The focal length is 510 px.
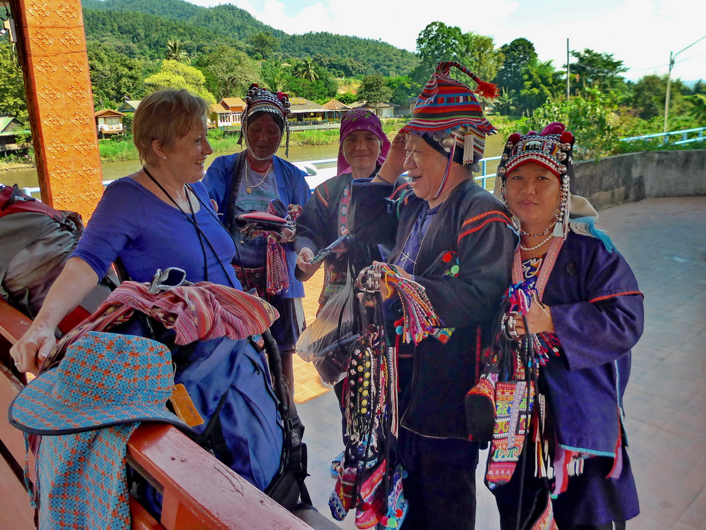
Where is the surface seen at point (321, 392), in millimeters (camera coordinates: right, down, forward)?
(-229, 915, 3660)

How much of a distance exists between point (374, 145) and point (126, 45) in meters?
56.3

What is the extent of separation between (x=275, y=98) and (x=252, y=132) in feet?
0.70

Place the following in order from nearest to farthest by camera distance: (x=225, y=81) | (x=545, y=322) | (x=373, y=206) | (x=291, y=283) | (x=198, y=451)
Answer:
(x=198, y=451) → (x=545, y=322) → (x=373, y=206) → (x=291, y=283) → (x=225, y=81)

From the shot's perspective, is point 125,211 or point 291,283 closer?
point 125,211

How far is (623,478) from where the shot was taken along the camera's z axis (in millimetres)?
1677

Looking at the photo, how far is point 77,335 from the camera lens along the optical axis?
4.63 ft

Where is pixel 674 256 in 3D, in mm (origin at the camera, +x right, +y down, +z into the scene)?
(4219, -106, 6695)

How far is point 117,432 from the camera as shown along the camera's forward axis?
117 centimetres

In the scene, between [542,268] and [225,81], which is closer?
[542,268]

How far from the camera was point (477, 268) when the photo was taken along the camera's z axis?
1.63 m

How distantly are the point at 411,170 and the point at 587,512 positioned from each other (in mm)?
1275

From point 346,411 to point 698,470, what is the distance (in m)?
2.04

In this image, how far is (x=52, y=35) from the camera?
4.63 meters

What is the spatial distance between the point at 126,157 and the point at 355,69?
14.4 m

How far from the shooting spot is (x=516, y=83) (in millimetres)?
13484

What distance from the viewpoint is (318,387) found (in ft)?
12.3

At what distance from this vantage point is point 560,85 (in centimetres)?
2319

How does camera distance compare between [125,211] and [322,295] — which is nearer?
[125,211]

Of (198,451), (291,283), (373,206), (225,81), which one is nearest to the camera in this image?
(198,451)

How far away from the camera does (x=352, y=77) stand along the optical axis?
15711mm

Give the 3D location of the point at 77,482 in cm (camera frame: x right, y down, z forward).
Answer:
(-65, 51, 120)

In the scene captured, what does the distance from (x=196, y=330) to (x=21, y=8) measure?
4.57m
